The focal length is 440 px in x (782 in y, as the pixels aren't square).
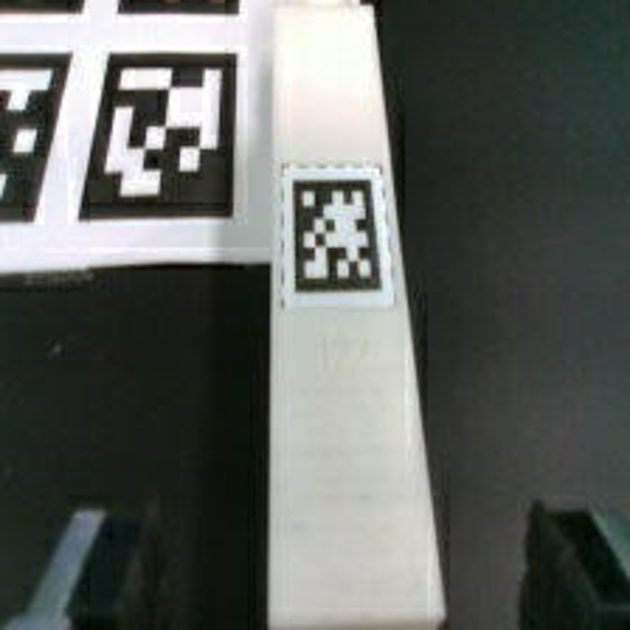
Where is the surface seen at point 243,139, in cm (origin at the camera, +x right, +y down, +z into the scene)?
(-2.7, -3.4, 15.7)

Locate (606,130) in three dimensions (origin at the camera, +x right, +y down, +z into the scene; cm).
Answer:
(10.9, -3.8, 16.9)

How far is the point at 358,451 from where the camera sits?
0.285ft

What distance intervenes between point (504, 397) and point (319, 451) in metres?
0.067

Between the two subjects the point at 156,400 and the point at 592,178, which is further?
the point at 592,178

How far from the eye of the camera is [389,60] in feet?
0.580

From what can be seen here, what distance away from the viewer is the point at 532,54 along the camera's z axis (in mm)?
183

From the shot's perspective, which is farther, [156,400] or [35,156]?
[35,156]

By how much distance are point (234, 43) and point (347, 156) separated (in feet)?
0.268

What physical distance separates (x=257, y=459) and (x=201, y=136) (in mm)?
73

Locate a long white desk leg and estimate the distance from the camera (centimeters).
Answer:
(344, 310), 9.8 centimeters

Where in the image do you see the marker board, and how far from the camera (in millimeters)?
(113, 127), 155 millimeters

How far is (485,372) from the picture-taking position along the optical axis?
0.425 feet

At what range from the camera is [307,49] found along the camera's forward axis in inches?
5.05

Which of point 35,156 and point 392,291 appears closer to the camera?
point 392,291

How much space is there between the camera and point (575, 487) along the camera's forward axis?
0.119 metres

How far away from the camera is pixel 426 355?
0.131 m

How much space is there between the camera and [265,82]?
0.551ft

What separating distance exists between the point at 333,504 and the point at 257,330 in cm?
5.5
